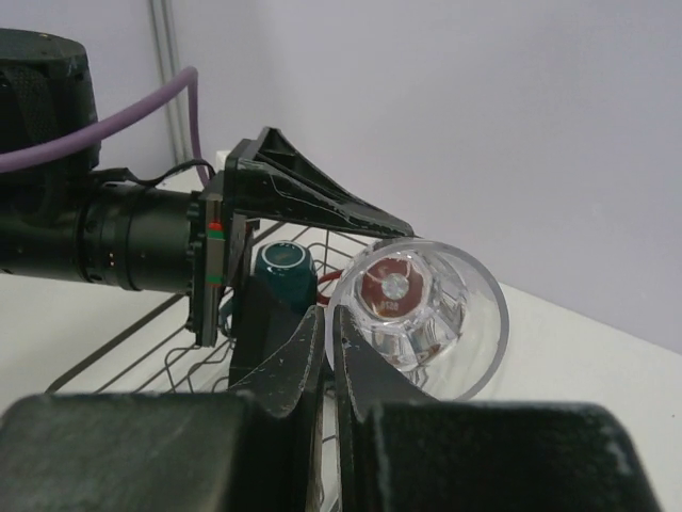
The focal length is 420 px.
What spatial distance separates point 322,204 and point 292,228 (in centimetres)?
55.3

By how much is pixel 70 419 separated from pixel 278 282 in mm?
407

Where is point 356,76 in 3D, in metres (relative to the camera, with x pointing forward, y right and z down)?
(0.617, 0.023, -0.272)

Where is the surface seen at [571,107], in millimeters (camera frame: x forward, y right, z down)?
(493, 276, -182)

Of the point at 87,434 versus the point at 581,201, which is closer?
the point at 87,434

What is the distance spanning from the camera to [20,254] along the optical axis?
20.5 centimetres

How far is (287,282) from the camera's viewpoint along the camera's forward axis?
1.440ft

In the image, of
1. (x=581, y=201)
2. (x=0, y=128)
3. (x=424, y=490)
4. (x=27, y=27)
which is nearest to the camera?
(x=424, y=490)

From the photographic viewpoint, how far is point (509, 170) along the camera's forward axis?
22.41 inches

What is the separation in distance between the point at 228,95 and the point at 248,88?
2.16 inches

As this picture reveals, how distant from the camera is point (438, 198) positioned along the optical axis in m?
0.646

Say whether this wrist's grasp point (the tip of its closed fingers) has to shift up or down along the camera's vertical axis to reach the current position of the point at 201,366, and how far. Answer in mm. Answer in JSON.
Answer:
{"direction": "down", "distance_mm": 106}

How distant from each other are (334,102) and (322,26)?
109 millimetres

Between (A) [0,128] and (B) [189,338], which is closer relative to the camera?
(A) [0,128]

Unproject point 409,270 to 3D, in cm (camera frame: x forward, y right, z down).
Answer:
(19.4, 3.2, 0.5)

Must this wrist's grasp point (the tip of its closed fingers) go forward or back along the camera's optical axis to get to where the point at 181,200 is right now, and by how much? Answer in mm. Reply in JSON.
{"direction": "forward", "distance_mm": 69}

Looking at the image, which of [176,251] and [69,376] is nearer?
[176,251]

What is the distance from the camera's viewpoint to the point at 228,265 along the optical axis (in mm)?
192

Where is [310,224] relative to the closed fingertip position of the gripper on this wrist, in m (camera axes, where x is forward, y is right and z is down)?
(0.035, -0.010, -0.036)

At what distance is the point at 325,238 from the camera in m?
0.714

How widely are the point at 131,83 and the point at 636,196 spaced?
821mm

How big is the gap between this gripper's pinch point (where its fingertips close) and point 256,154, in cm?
8.9

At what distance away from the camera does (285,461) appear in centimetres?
4.9

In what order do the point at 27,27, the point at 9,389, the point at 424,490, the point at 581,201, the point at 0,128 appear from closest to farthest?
the point at 424,490 → the point at 0,128 → the point at 9,389 → the point at 581,201 → the point at 27,27

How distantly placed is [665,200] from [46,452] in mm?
620

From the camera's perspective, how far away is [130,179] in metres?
0.226

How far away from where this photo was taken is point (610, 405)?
493 millimetres
